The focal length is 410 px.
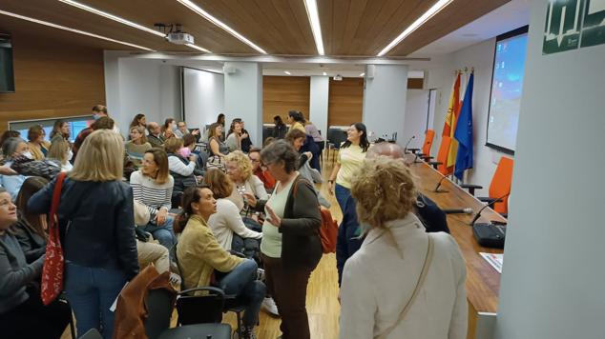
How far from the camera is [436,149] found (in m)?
9.04

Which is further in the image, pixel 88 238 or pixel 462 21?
pixel 462 21

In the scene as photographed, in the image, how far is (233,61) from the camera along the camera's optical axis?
917 centimetres

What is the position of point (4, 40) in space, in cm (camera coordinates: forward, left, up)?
(604, 440, 191)

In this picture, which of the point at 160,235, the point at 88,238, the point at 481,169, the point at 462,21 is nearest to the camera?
the point at 88,238

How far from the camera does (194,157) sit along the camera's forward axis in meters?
5.74

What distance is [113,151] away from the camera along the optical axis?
2211 mm

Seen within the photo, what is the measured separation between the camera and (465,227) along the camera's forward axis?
3.21 m

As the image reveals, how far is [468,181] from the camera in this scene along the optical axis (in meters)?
7.23

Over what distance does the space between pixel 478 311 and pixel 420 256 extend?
0.74 meters

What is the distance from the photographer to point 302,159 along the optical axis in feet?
14.7

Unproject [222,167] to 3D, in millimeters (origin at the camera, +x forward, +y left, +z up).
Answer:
(5840, 1137, 34)

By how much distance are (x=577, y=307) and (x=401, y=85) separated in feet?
26.6

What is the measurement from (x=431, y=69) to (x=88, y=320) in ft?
27.8

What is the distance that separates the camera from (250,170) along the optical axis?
161 inches

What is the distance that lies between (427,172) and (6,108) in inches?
255

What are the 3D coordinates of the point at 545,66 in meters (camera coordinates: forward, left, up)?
(1.44, -0.85, 0.36)

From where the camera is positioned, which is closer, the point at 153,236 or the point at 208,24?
the point at 153,236

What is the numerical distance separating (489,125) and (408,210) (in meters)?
5.45

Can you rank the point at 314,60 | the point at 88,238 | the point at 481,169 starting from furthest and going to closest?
the point at 314,60 → the point at 481,169 → the point at 88,238

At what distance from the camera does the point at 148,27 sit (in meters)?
5.50

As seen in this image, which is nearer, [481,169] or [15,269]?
[15,269]

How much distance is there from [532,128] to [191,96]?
1290cm
